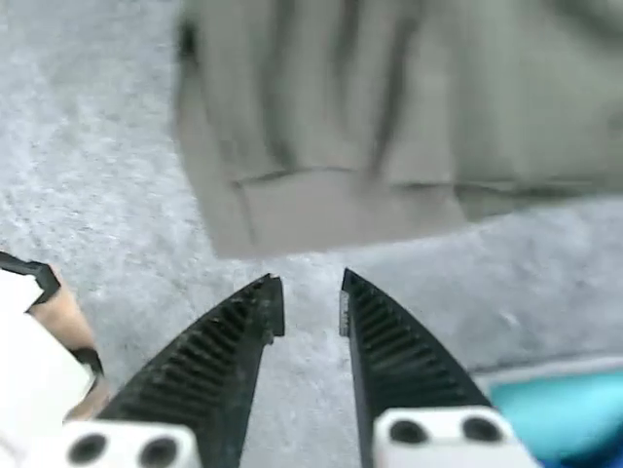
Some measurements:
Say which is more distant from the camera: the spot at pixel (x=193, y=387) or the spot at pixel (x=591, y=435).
the spot at pixel (x=591, y=435)
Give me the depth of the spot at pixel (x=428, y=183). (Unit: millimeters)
178 mm
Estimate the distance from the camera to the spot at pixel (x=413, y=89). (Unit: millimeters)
161 mm
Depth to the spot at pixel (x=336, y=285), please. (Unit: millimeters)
202 mm
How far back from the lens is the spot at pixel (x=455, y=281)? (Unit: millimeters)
198 mm
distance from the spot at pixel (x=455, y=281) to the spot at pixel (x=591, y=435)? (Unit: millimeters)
78 mm
